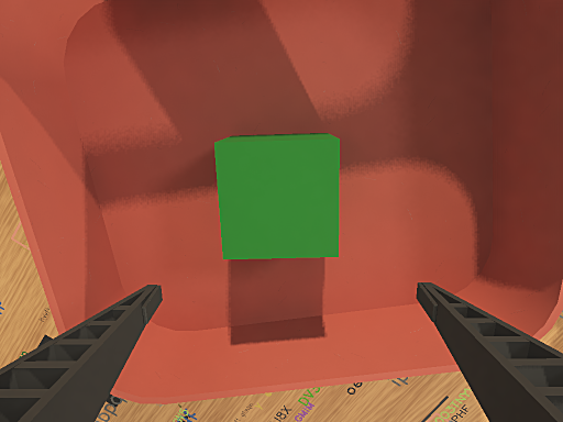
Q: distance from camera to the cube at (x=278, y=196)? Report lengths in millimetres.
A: 173 mm
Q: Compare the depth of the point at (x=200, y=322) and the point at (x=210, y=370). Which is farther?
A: the point at (x=200, y=322)
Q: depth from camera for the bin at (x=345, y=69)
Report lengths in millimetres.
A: 212 mm
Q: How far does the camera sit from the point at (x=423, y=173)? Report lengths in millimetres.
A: 226 mm
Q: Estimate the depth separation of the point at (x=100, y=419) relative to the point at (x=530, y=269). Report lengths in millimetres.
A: 81 mm
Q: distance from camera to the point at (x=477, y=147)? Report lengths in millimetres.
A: 222 mm
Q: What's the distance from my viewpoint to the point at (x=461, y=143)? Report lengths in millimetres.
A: 221 mm
